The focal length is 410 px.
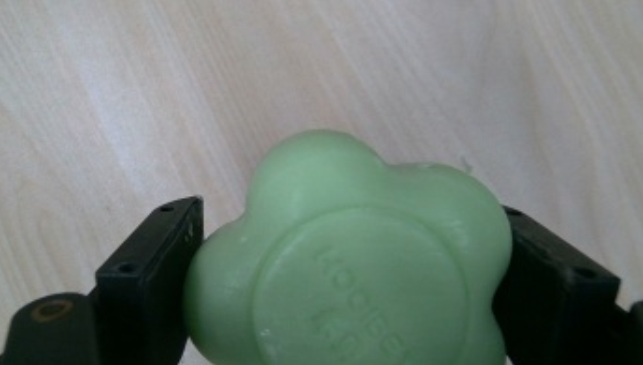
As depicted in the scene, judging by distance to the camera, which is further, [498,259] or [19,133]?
[19,133]

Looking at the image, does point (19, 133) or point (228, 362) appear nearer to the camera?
point (228, 362)

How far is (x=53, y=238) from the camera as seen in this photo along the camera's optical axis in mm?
145

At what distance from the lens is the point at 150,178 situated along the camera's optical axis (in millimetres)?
147

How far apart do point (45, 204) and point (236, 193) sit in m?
0.072

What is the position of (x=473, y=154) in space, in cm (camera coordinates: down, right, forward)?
(-1.0, 5.6, 15.3)

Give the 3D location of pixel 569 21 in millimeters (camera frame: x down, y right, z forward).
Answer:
(-59, 91, 156)

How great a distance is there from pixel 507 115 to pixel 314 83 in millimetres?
72

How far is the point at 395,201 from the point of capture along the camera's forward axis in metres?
0.070

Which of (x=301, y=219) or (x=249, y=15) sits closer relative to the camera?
(x=301, y=219)

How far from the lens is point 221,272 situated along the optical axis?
7.1cm

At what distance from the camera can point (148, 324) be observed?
6.4cm

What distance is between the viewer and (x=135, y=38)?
0.488 feet

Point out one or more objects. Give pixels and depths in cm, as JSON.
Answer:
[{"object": "pale green flower-shaped soap", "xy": [352, 292], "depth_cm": 6.7}]

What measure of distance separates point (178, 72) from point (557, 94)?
14.0 centimetres

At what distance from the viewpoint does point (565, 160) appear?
0.155 meters

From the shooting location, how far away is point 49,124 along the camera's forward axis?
0.479 feet

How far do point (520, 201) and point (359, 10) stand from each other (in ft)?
0.301
